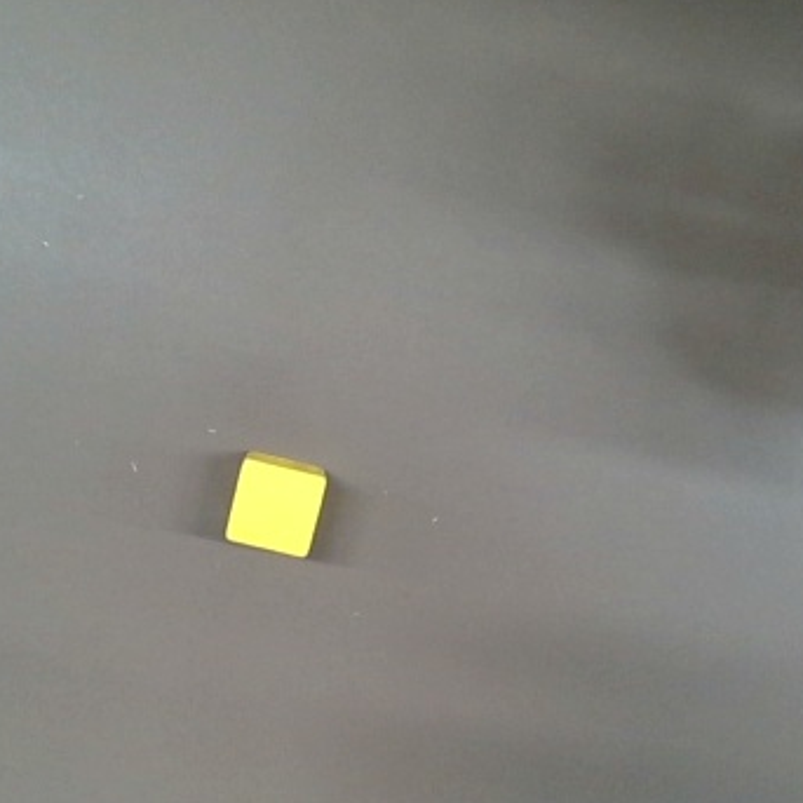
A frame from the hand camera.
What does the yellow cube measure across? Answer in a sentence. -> Measured across, the yellow cube comes to 0.049 metres.
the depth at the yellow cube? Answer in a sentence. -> From where the picture was taken, the yellow cube is about 0.530 metres away.
